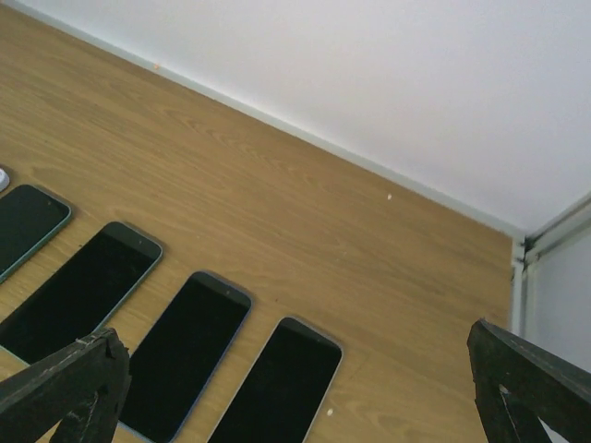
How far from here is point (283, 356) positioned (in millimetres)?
340

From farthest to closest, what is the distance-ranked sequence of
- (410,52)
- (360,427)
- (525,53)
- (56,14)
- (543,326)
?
(56,14), (543,326), (410,52), (525,53), (360,427)

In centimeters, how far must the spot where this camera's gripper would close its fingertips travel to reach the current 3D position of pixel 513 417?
5.2

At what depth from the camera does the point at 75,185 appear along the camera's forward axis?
406 millimetres

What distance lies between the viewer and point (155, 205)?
0.41 m

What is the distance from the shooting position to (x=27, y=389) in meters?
0.06

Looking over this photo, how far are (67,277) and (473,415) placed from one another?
413mm

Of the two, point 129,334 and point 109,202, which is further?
point 109,202

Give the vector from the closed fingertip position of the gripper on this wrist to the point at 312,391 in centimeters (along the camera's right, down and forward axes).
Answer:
(1.4, 12.0, 23.1)

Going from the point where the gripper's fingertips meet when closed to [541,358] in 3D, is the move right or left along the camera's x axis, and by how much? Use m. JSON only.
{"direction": "right", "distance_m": 0.048}

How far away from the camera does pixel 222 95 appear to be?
0.56m

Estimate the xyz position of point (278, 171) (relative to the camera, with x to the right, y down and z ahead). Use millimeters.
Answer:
(-24, -68, 475)

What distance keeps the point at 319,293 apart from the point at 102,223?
0.24 metres

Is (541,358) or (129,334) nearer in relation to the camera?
(541,358)

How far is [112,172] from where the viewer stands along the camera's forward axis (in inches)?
16.73

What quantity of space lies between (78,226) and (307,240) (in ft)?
0.81

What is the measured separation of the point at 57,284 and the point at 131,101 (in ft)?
0.90

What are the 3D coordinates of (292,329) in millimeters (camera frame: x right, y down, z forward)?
(-5, 106, 357)

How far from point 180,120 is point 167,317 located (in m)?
0.28

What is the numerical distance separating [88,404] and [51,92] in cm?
53.1

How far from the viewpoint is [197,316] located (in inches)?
13.51

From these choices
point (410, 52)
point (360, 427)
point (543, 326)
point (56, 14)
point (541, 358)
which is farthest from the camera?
point (56, 14)

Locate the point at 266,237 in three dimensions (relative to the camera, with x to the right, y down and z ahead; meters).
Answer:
(-0.035, 0.017, 0.416)

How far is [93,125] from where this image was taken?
1.505 ft

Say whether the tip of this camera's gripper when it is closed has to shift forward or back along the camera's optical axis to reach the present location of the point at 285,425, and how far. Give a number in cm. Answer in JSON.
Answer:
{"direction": "forward", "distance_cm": 21.2}

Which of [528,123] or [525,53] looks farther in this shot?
[528,123]

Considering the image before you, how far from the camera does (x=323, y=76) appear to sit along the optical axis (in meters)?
0.47
